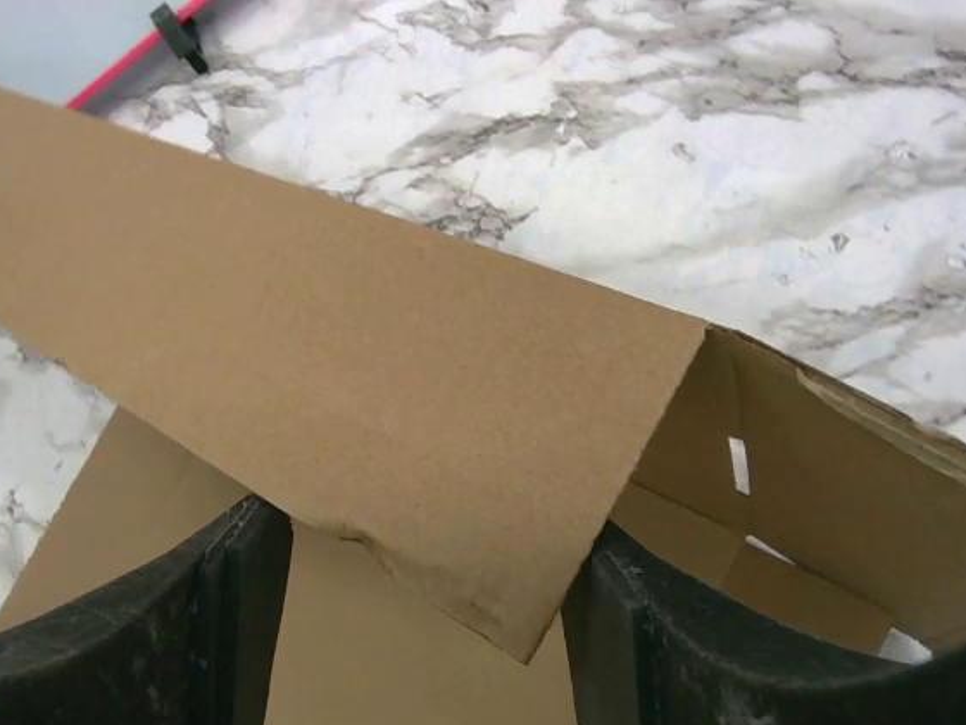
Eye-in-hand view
Q1. If the black clip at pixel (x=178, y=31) were pushed to the right in the image, would it end up nearer the photo's centre?
A1. Yes

Q2. Does the black clip lie within pixel columns width / 2 to width?
A2. No

